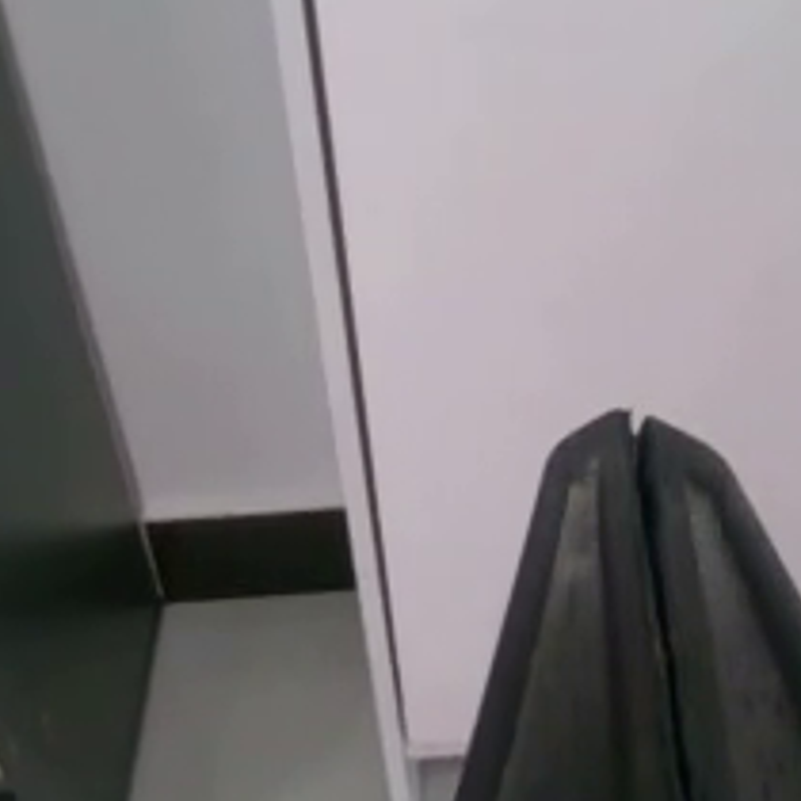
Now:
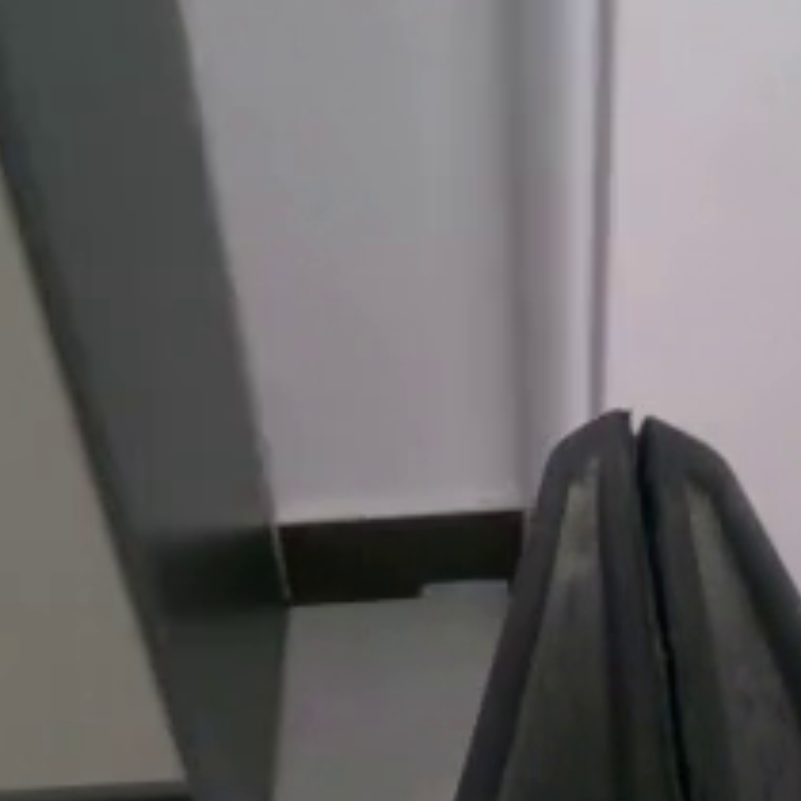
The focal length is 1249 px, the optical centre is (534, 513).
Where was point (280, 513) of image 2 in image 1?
[147, 510]
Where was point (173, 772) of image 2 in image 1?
out of view
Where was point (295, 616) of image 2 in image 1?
[169, 612]
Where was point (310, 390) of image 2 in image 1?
[166, 390]
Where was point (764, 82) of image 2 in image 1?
[482, 81]
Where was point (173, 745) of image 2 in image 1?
out of view
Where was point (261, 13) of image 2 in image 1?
[80, 16]
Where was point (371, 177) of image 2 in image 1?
[207, 177]
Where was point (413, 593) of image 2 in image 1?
[286, 590]
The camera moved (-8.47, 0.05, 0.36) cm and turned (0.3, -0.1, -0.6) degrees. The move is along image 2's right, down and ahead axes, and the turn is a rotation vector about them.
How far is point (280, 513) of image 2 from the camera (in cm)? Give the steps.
Same point in image 1: (147, 510)
Lens distortion: small
With the camera's turn undone = (147, 510) rotated by (-0.3, 0.1, 0.6) degrees = (149, 513)
Shift in x = 149 - 280 = -131 px
Pixels from centre = 149 - 534 = -385 px
Depth = (focal length * move right - pixels from centre * move ahead) / shift = (1249 * (-8.47) - (-385) * 0.36) / (-131) = (-10579.03 - (-138.6)) / (-131) = -10440.43 / (-131) = 79.7 cm
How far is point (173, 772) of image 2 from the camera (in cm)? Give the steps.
Same point in image 1: out of view, so can't triangulate
Depth by eye: about 55.3 cm
